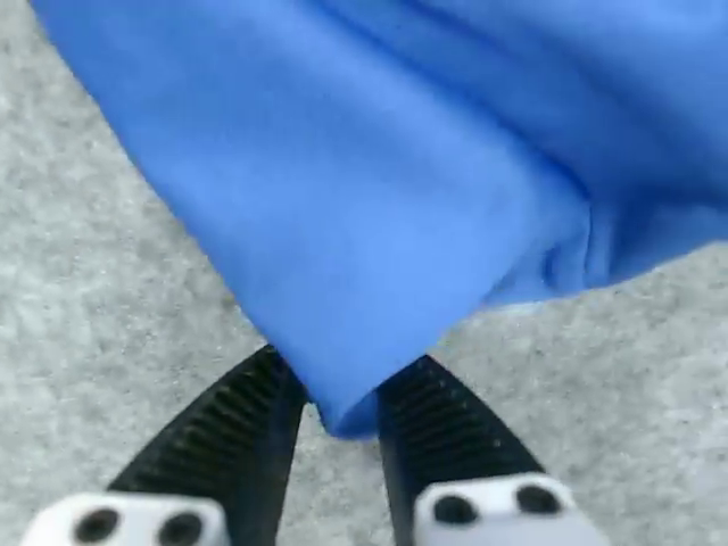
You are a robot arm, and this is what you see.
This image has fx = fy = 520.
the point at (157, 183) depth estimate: 11.2 cm
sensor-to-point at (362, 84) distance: 10.4 cm
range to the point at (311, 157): 11.1 cm
